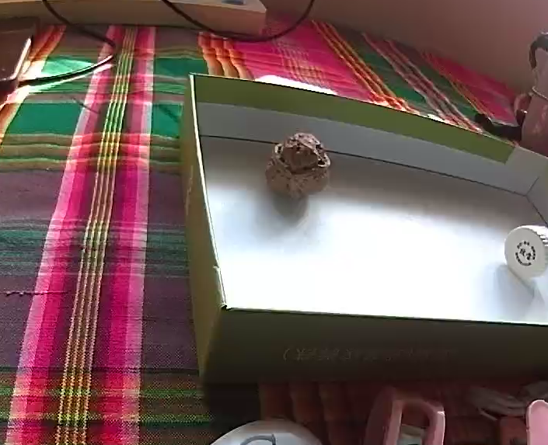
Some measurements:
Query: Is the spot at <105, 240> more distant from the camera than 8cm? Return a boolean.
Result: true
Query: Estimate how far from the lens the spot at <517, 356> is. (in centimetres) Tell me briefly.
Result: Measured from the camera, the spot at <517, 356> is 16.1cm away.
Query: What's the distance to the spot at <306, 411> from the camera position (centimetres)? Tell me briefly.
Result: The camera is separated from the spot at <306, 411> by 13.9cm.
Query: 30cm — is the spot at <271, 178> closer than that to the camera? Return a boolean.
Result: true
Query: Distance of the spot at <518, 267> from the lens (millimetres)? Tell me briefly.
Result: From the lens, the spot at <518, 267> is about 227mm away.
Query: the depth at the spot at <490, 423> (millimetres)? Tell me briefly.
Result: The spot at <490, 423> sits 152mm from the camera.
